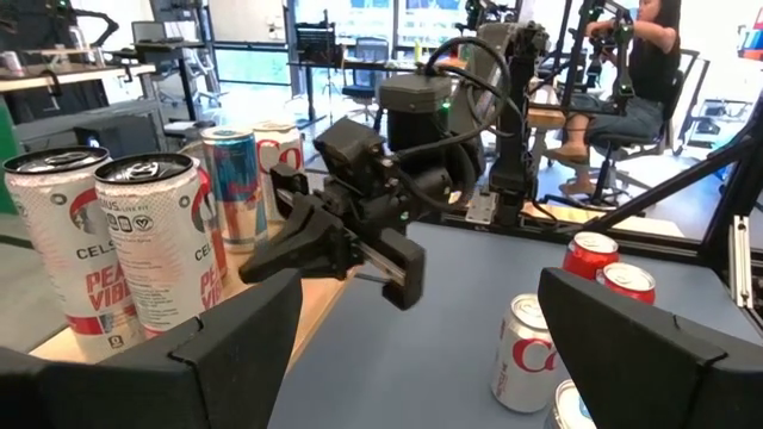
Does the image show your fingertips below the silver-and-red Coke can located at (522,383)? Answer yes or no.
No.
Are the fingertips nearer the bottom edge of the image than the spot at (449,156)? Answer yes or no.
Yes.
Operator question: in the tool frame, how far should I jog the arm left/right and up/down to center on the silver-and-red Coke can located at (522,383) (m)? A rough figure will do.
Right: 0.14 meters, down: 0.25 meters.
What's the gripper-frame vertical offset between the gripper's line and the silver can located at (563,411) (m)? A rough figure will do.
Down: 0.18 meters.
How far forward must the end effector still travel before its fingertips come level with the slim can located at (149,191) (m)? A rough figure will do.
About 0.13 meters.
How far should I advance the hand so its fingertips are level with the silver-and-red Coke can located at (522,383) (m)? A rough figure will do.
About 0.23 meters.
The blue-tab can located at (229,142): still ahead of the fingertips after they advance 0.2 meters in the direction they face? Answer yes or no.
Yes.
